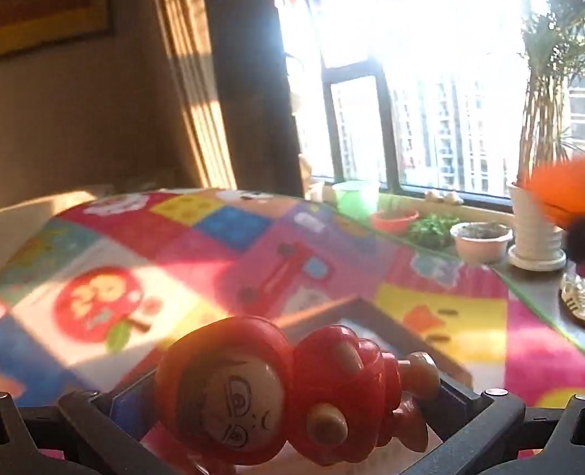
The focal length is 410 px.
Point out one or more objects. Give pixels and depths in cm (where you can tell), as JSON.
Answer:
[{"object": "orange shell", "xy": [575, 195]}, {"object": "colourful play mat", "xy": [189, 258], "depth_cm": 58.5}, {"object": "wooden box", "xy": [366, 319], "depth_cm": 42.6}]

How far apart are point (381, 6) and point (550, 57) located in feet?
4.992

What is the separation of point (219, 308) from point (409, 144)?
109.24 inches

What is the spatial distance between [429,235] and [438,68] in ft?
3.887

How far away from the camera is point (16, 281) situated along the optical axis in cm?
49.8

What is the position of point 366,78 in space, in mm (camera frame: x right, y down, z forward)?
(572, -1246, 3024)

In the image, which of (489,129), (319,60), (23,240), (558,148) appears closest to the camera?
(23,240)

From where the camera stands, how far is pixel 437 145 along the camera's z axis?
9.158 feet

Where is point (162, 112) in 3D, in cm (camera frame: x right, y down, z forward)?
(-40.0, -39.4, 119.9)

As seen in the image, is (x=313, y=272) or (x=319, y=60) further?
(x=319, y=60)

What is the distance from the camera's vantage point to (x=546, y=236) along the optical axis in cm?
166.1

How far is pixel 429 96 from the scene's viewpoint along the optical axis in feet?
8.806

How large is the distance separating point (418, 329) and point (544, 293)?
147.8cm

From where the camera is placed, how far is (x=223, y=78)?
115.6 cm

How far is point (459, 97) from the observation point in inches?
97.99

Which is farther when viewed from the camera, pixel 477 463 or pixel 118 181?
pixel 118 181

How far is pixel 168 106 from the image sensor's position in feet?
3.663

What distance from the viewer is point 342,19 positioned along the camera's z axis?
2925mm
